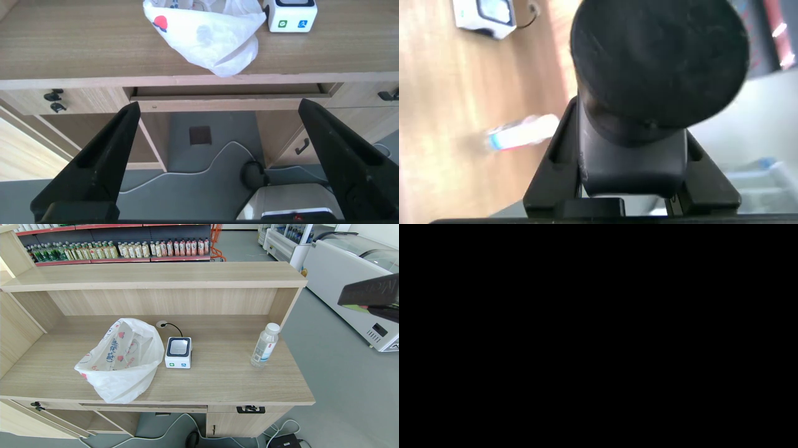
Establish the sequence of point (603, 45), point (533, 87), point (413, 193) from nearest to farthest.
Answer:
point (603, 45) < point (413, 193) < point (533, 87)

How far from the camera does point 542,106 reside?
658 mm

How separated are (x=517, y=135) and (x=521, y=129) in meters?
0.01

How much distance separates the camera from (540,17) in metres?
0.76

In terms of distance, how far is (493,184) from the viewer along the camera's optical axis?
466mm

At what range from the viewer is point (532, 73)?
2.143 ft

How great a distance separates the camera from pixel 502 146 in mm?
391

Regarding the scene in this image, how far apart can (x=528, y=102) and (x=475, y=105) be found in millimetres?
164

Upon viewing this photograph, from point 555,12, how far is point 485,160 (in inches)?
22.72

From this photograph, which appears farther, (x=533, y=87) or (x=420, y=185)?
(x=533, y=87)

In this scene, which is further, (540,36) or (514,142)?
(540,36)

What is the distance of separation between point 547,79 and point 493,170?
0.35m

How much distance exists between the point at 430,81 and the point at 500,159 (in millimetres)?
220

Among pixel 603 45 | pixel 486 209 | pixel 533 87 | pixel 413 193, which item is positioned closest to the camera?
pixel 603 45

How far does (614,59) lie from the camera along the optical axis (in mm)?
46

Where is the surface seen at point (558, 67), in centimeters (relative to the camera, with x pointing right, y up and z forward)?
(-14.9, 15.8, 76.3)

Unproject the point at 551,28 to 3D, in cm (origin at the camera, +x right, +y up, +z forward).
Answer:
(-18.0, 31.0, 77.4)

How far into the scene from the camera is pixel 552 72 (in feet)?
2.45

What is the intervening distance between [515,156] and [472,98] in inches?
7.05

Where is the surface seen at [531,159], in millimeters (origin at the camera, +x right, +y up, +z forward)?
(-189, -142, 571)

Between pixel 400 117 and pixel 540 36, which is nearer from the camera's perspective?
pixel 400 117

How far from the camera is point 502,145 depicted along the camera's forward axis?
388 mm

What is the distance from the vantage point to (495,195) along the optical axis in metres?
0.46
